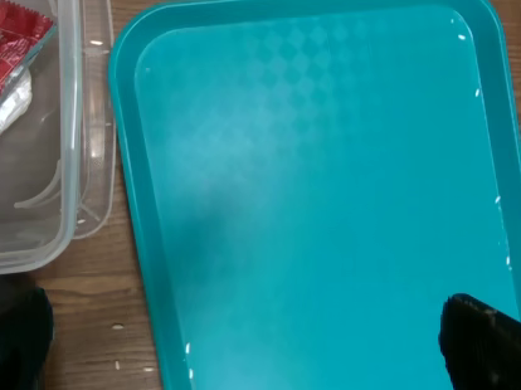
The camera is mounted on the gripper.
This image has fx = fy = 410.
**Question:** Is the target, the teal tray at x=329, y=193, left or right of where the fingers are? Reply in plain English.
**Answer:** For alignment with the teal tray at x=329, y=193, the direction of travel is right.

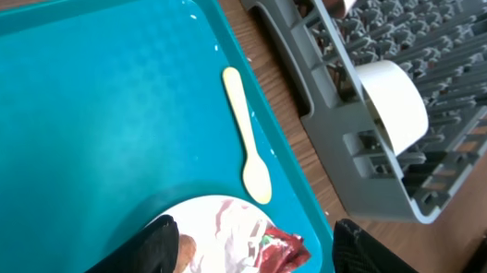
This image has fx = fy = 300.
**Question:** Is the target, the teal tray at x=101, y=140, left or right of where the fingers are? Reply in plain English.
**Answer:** For alignment with the teal tray at x=101, y=140, the direction of travel is left.

